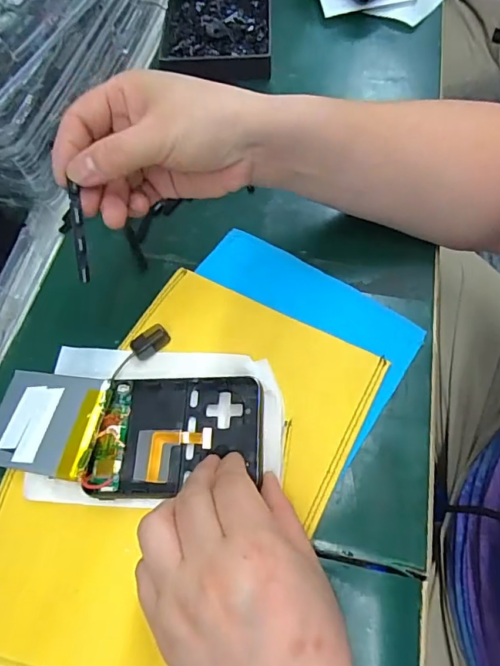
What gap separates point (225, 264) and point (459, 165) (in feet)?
0.583

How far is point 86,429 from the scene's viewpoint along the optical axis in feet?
0.946

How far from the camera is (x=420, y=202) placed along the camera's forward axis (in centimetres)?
31.2

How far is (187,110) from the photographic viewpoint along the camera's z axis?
0.255m

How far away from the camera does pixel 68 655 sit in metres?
0.258

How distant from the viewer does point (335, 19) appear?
492mm

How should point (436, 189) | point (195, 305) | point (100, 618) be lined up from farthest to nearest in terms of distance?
1. point (195, 305)
2. point (436, 189)
3. point (100, 618)

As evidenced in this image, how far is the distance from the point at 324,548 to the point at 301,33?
1.668ft

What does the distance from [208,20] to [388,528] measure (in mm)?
516

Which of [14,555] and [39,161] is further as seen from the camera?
[39,161]

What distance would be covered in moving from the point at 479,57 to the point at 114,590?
0.874m

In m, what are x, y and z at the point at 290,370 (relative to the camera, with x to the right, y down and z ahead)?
(0.028, 0.024, 0.314)

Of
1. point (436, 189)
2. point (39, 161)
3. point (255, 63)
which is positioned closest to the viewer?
point (436, 189)

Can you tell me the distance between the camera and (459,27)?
27.96 inches

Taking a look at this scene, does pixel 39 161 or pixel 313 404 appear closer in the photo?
pixel 313 404

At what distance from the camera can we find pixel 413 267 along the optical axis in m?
0.347

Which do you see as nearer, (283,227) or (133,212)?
(133,212)

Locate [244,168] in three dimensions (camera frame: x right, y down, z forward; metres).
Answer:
(-0.003, -0.102, 0.284)

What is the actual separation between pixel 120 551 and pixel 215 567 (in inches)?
4.04

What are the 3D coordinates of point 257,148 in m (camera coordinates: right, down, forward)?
(0.005, -0.112, 0.275)

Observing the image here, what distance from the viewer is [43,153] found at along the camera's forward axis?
37.9cm

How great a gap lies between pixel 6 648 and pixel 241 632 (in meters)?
0.150

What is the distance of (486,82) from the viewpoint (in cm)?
74.4
